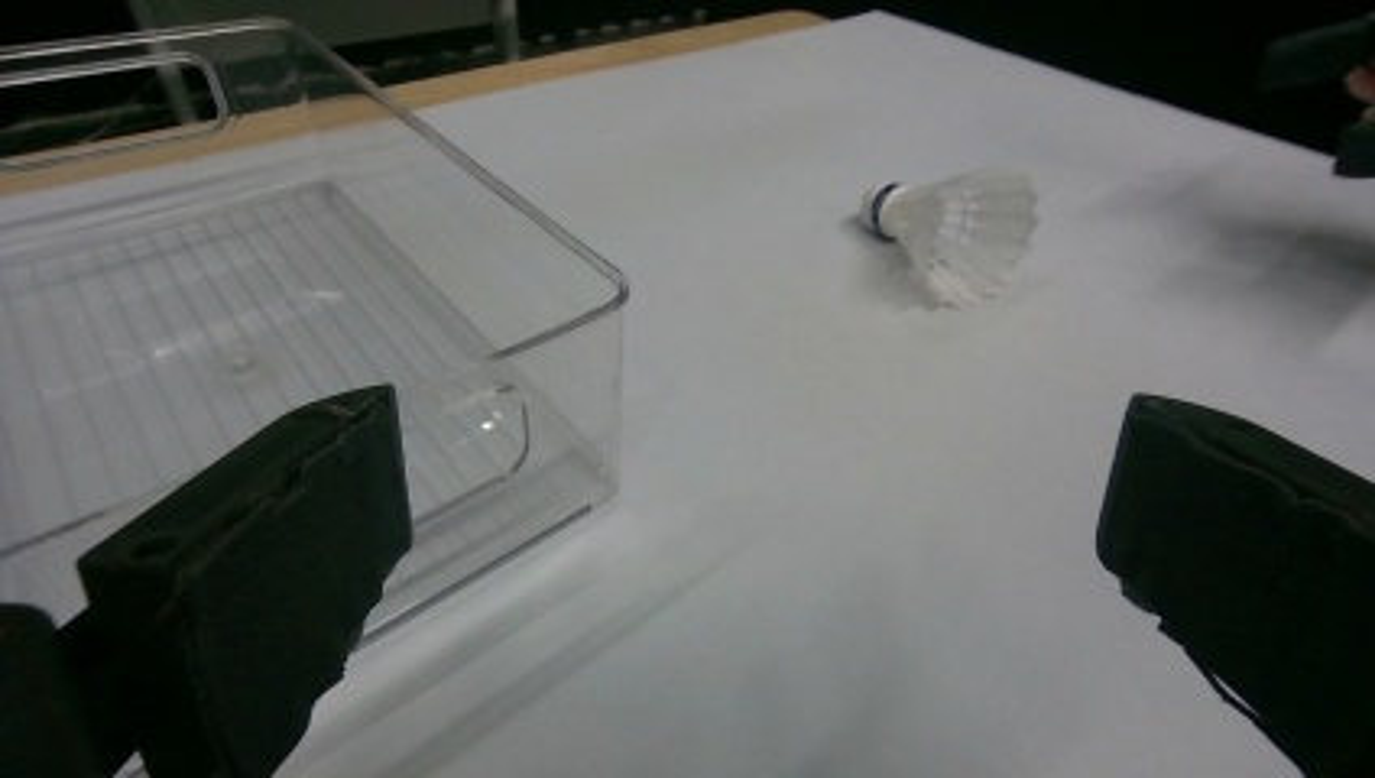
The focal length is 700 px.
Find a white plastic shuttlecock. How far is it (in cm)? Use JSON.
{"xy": [987, 222], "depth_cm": 31.2}
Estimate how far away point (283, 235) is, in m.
0.318
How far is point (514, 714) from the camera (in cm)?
17.0
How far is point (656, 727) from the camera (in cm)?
17.1
